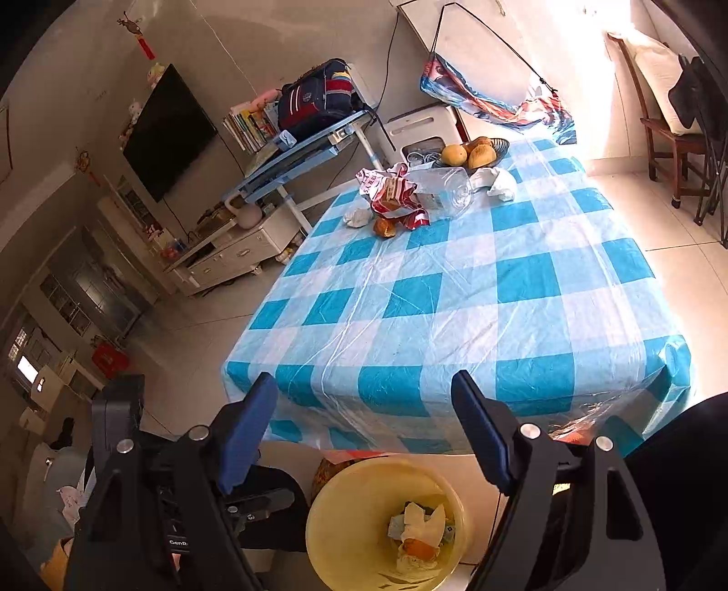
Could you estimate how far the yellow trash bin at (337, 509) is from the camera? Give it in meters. About 0.341 meters
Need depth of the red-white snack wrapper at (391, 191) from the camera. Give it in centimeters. About 32.8 centimeters
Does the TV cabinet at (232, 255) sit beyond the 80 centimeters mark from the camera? Yes
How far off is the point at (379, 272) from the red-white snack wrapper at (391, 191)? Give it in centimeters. About 10.5 centimeters
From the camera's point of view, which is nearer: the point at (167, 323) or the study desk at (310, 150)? The study desk at (310, 150)
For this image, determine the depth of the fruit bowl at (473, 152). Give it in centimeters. About 39.2 centimeters
